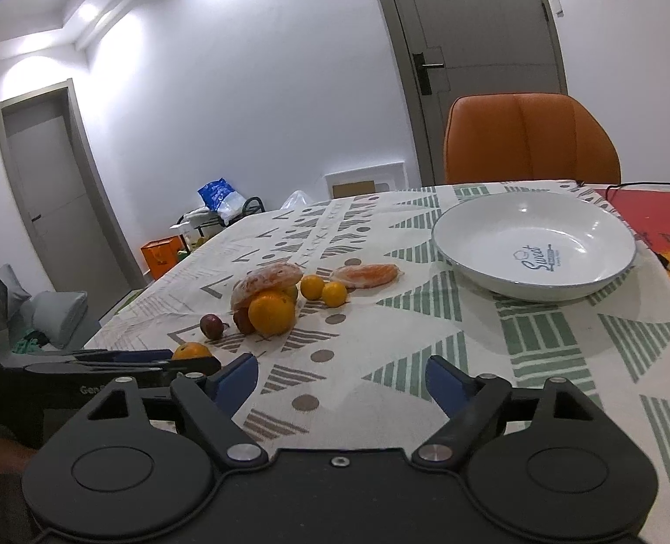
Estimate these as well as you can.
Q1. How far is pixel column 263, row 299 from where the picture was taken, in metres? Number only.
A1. 0.28

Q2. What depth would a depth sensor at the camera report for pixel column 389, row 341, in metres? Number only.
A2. 0.24

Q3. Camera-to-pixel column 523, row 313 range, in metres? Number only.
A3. 0.23

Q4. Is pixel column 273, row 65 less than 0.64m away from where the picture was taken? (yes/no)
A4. no

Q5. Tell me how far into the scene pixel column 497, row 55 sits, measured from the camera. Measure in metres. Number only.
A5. 1.22

